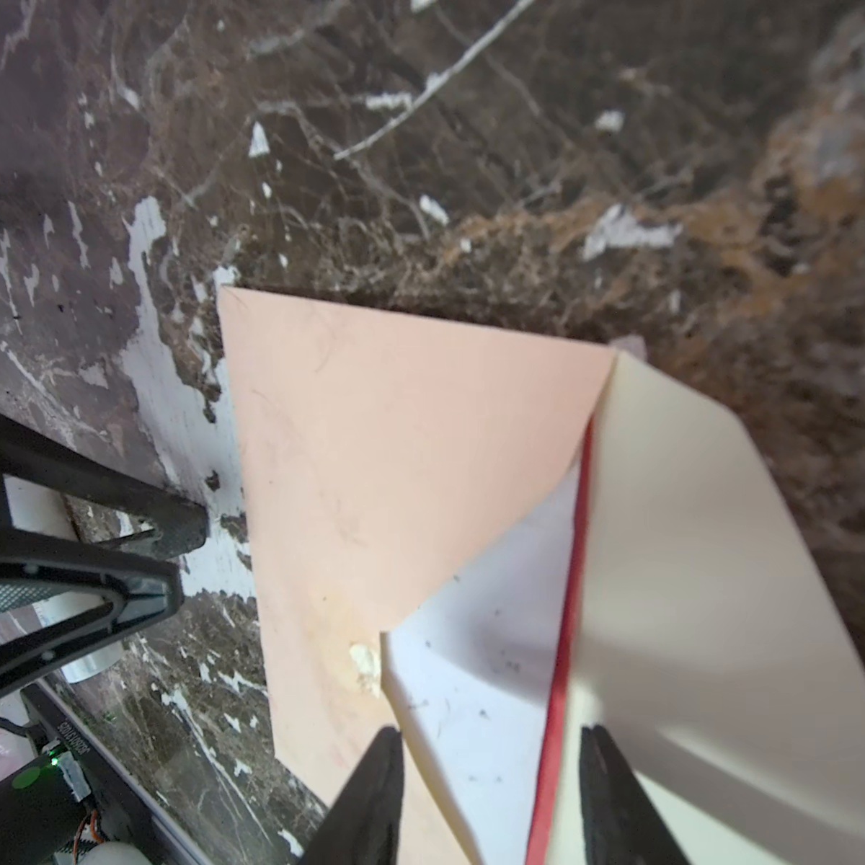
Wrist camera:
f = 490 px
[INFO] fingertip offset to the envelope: Right 10 mm, up 23 mm and forward 13 mm.
